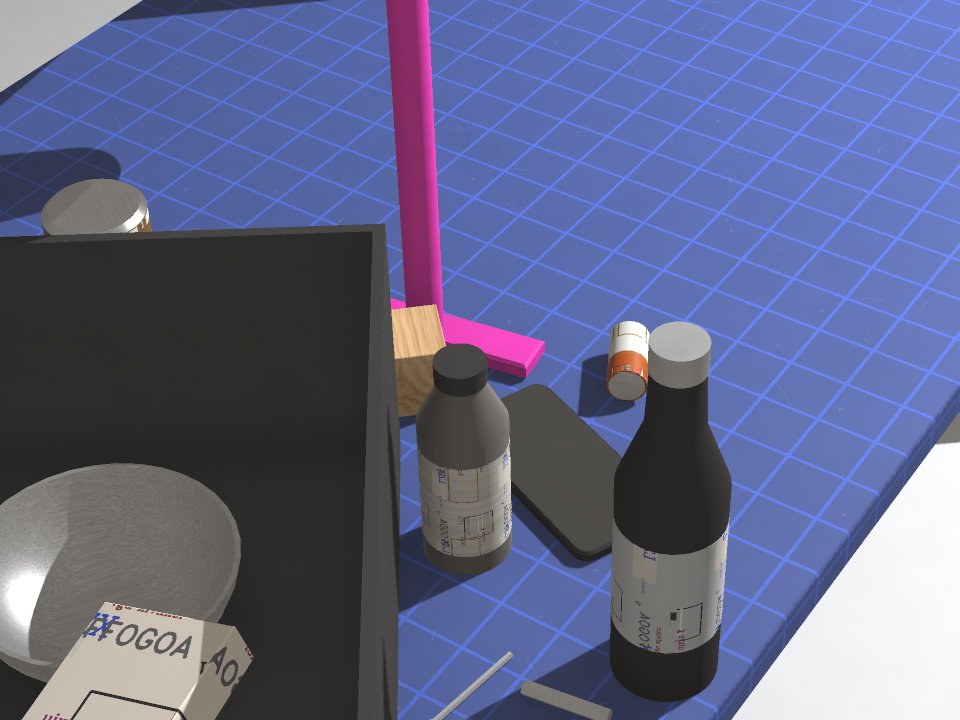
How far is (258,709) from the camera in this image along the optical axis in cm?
107.7

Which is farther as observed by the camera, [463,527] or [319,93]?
[319,93]

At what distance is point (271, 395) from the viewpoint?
1.205 meters

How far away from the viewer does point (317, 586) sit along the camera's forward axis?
1.146 m

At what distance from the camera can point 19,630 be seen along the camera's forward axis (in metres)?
1.108

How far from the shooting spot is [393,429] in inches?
45.17

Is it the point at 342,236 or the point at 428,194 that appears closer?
the point at 342,236

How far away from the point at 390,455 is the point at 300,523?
11.3 cm

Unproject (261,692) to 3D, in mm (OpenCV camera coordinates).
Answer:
(-120, 183, 1086)

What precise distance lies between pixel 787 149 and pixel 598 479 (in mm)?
391

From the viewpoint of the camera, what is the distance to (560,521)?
1173 mm

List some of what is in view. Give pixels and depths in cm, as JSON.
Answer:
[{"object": "battery", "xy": [628, 361], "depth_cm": 125.5}, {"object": "phone", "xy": [562, 471], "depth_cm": 120.6}]

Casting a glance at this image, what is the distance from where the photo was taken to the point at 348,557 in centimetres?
116.3

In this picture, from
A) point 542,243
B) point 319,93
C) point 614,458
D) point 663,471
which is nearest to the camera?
point 663,471

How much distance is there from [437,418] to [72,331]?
0.237 meters

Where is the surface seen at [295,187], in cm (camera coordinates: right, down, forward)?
(-13.6, -12.7, 145.4)

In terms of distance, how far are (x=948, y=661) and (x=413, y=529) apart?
0.929m

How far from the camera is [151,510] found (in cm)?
115.2
